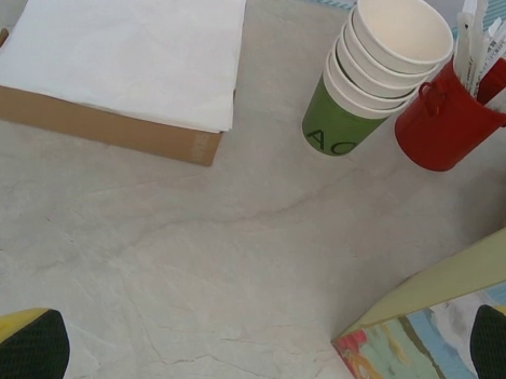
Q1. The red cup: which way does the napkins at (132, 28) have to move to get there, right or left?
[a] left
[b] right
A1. [b]

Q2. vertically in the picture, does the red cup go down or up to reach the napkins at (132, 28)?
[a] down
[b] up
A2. [b]

